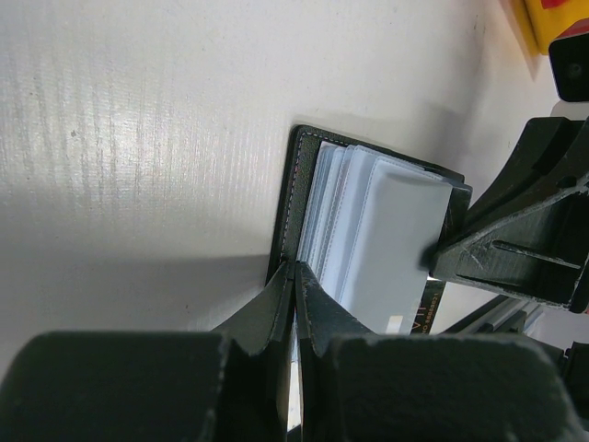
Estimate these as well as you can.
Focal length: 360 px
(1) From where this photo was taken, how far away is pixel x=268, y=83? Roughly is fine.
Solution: around 13 cm
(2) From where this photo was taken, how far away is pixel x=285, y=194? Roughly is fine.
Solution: around 14 cm
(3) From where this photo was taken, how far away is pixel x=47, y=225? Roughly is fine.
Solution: around 9 cm
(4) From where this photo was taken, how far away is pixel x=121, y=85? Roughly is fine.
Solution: around 9 cm
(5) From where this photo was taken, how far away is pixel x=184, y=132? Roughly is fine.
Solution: around 11 cm
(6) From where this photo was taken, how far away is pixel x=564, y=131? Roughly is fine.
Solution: around 20 cm
